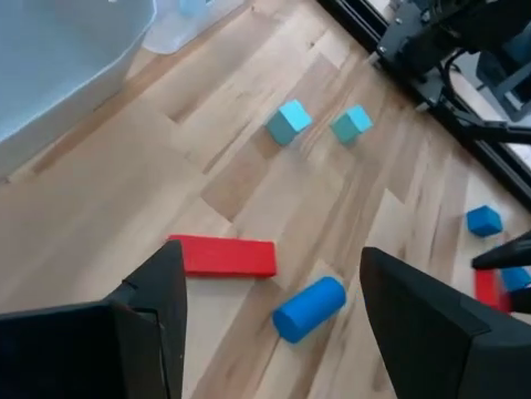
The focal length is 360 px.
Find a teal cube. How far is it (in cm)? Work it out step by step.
Location: (352, 123)
Edge pixels: (336, 135), (365, 113)
Span in pixels = √((365 − 336)² + (135 − 113)²) = 36 px
Real span ≈ 4.1 cm
Depth = focal length × real span / span in pixels = 360 × 4.1 / 36 = 41.0 cm
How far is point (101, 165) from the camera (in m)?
0.272
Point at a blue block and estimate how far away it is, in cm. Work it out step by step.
Location: (291, 120)
Edge pixels: (272, 137), (303, 107)
Span in pixels = √((303 − 272)² + (137 − 107)²) = 43 px
Real span ≈ 4.4 cm
Depth = focal length × real span / span in pixels = 360 × 4.4 / 43 = 36.8 cm
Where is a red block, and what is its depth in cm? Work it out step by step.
Location: (217, 256)
Edge pixels: (220, 276), (223, 238)
Span in pixels = √((223 − 220)² + (276 − 238)²) = 38 px
Real span ≈ 2.9 cm
Depth = focal length × real span / span in pixels = 360 × 2.9 / 38 = 27.5 cm
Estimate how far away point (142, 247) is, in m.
0.266
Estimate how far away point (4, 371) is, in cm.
4.0
